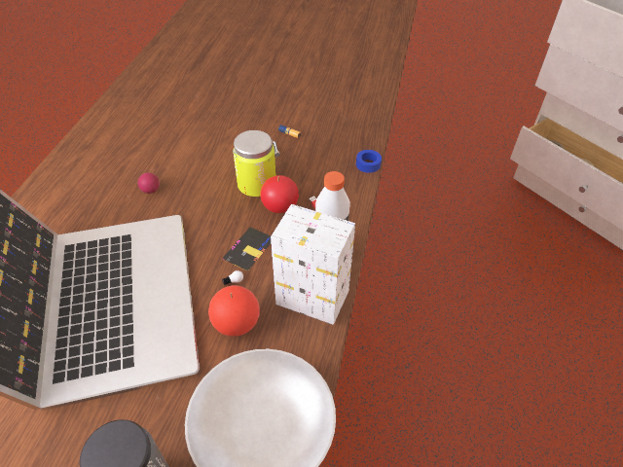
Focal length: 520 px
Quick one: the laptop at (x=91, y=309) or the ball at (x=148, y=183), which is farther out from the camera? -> The ball.
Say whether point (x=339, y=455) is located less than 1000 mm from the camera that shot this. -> No.
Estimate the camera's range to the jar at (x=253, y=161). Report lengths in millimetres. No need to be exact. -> Roughly 927 mm.
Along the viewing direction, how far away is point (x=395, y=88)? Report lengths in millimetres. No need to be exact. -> Roughly 1254 mm.
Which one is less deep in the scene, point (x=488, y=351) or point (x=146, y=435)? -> Point (x=146, y=435).
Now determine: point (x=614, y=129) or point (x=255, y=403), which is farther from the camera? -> Point (x=614, y=129).
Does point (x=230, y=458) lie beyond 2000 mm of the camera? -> No.
